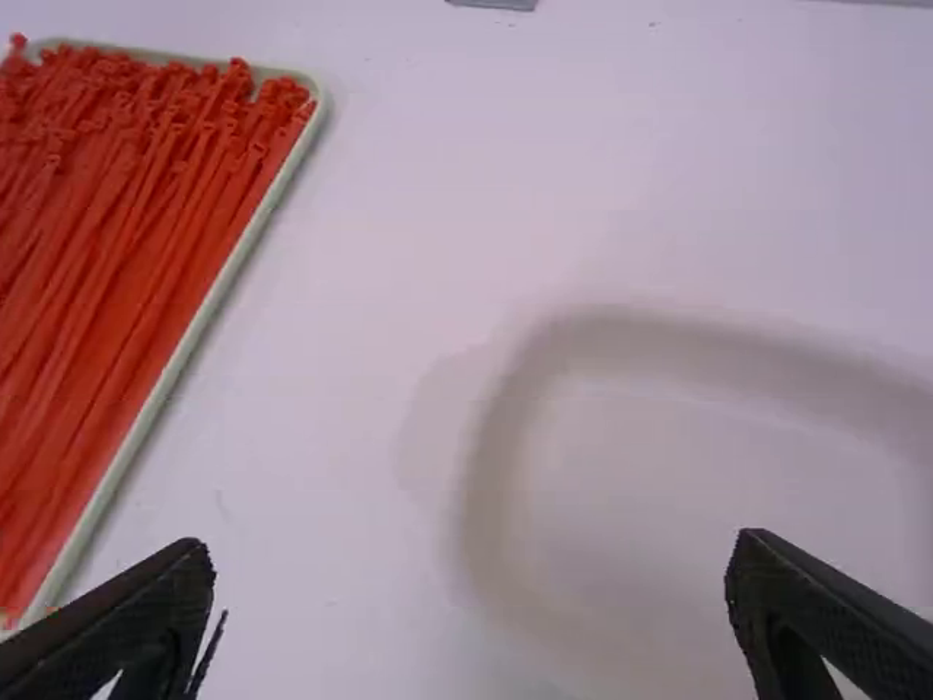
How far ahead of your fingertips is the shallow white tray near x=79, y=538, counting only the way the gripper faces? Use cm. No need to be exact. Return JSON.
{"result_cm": 12}

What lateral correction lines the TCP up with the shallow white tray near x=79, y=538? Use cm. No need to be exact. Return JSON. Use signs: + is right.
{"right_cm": -18}

